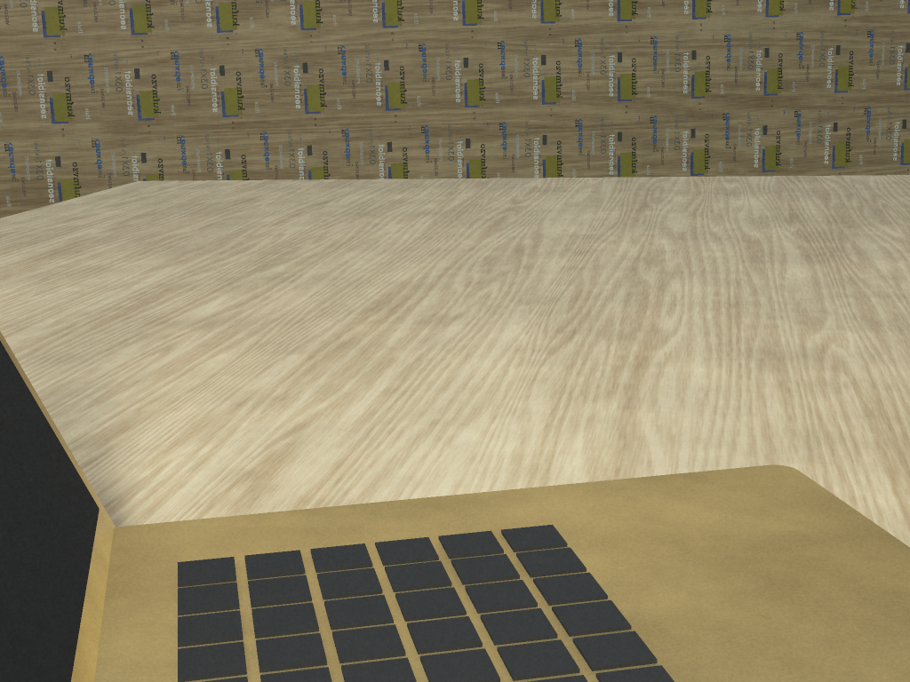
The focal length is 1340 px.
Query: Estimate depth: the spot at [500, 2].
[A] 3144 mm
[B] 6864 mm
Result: [A]
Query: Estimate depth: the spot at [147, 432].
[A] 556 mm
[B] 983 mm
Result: [A]
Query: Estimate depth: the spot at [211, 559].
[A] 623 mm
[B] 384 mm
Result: [B]
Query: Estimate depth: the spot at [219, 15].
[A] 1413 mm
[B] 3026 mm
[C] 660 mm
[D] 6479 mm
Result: [B]
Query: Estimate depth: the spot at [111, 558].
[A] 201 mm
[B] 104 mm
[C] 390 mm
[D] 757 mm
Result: [C]
